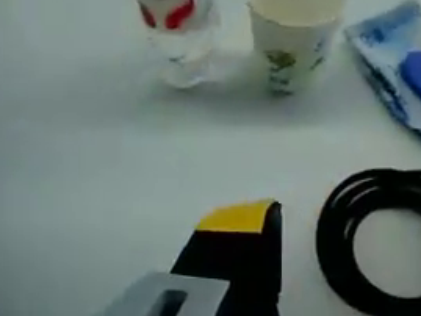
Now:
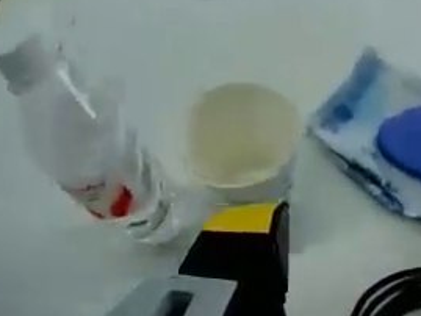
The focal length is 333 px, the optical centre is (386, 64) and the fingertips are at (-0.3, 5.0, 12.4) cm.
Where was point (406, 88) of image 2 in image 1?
out of view
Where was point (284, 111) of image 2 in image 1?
out of view
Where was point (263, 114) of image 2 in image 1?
out of view
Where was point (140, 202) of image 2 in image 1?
[195, 21]
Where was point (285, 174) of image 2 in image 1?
[323, 38]
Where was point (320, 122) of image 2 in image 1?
[358, 34]
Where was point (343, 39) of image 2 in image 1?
out of view
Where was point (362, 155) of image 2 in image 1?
[386, 69]
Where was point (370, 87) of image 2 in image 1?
[405, 24]
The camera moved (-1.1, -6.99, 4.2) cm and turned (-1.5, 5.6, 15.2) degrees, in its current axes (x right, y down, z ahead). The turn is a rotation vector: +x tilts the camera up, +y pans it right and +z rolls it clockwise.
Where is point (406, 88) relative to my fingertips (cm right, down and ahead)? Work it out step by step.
In image 1: out of view, so can't triangulate
Estimated depth ~ 30.6 cm
Right of the camera = (x - centre x) * depth / focal length = (406 - 386) * 30.6 / 333 = 1.8 cm
Down from the camera = (y - centre y) * depth / focal length = (88 - 64) * 30.6 / 333 = 2.2 cm
Offset = (right, down, depth) - fingertips = (1.8, 2.2, 30.6) - (-0.3, 5.0, 12.4) = (2.1, -2.8, 18.2) cm
If I closed now, would that point be between the fingertips? no
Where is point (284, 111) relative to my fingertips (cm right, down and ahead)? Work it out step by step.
In image 1: out of view, so can't triangulate
Estimated depth ~ 18.8 cm
Right of the camera ~ -6.0 cm
Down from the camera ~ 2.8 cm
Offset = (right, down, depth) - fingertips = (-6.0, 2.8, 18.8) - (-0.3, 5.0, 12.4) = (-5.7, -2.2, 6.4) cm
If I closed now, would that point be between the fingertips? no
